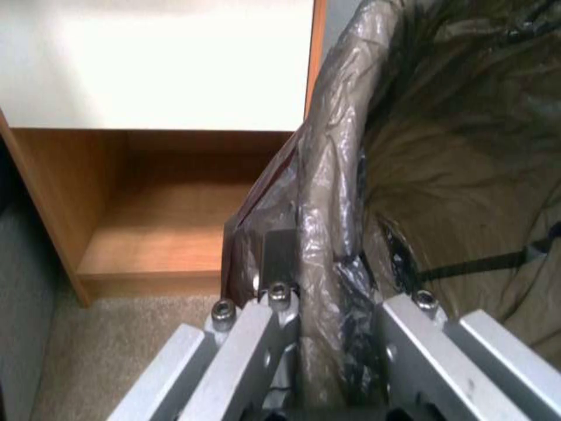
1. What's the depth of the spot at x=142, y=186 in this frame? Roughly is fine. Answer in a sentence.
Seen from the camera, the spot at x=142, y=186 lies at a depth of 0.62 m.
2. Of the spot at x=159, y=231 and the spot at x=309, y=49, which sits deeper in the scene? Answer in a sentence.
For the spot at x=159, y=231 versus the spot at x=309, y=49, the deeper object is the spot at x=159, y=231.
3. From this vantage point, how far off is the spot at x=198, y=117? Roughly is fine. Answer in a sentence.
The spot at x=198, y=117 appears at a camera distance of 0.34 m.
